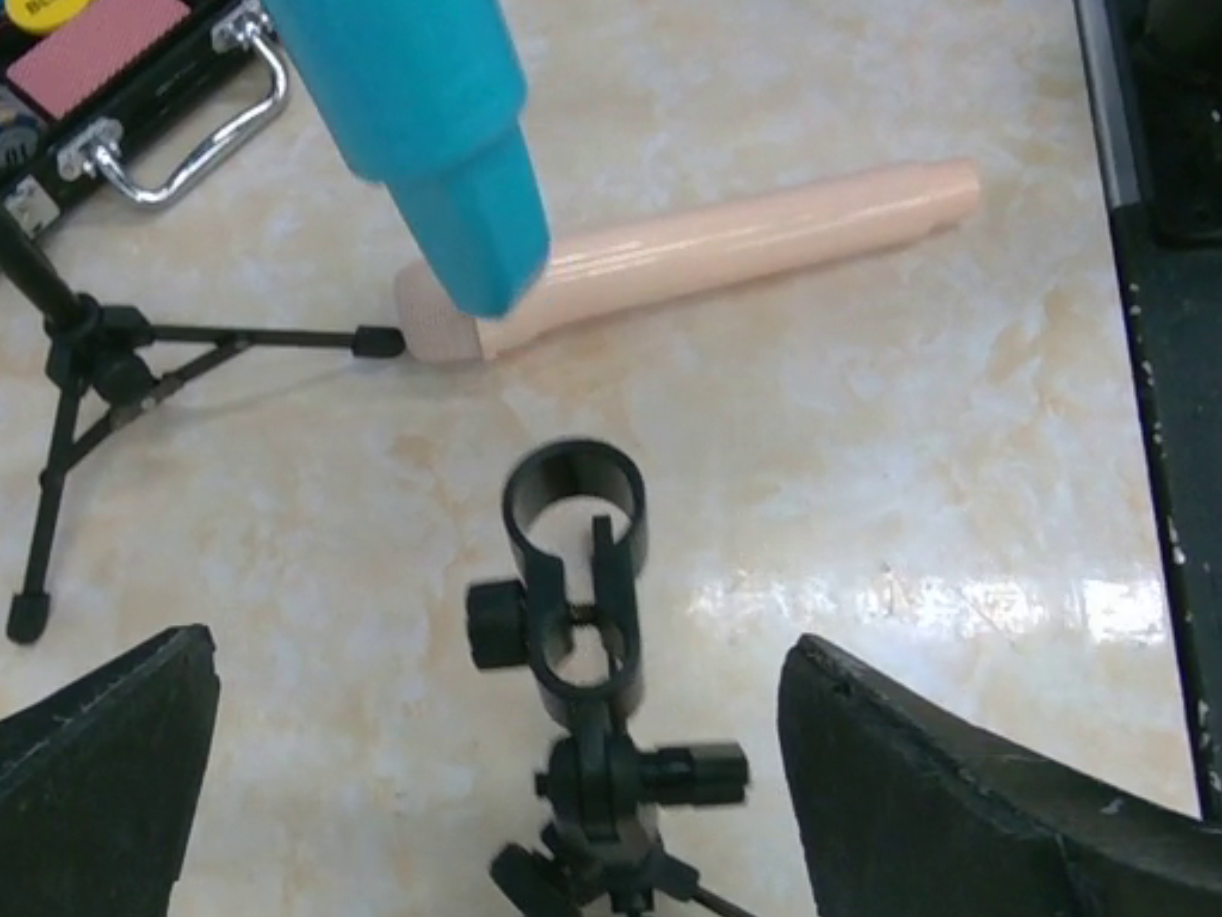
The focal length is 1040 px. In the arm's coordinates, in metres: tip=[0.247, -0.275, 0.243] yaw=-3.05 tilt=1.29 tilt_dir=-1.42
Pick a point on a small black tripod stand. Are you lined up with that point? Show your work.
Small black tripod stand: pixel (581, 672)
Going straight down, the gripper lands at: (537, 730)
Offset right in the picture ≈ 0.008 m
Offset up in the picture ≈ 0.012 m
Picture right, in the arm's axes = (cos(yaw), sin(yaw)) = (cos(-3.05), sin(-3.05)) = (-0.996, -0.091)
Picture up, in the arm's axes = (-sin(yaw), cos(yaw)) = (0.091, -0.996)
Move = offset right × picture right + offset up × picture up = 0.008 × (-0.996, -0.091) + 0.012 × (0.091, -0.996) = (-0.007, -0.013) m
New position = tip + move = (0.247, -0.275) + (-0.007, -0.013) = (0.240, -0.288) m
Length of the move = √((-0.007)² + (-0.013)²) = 0.015 m
Lined up (within 0.02 m)? 0.015 < 0.02, so yes
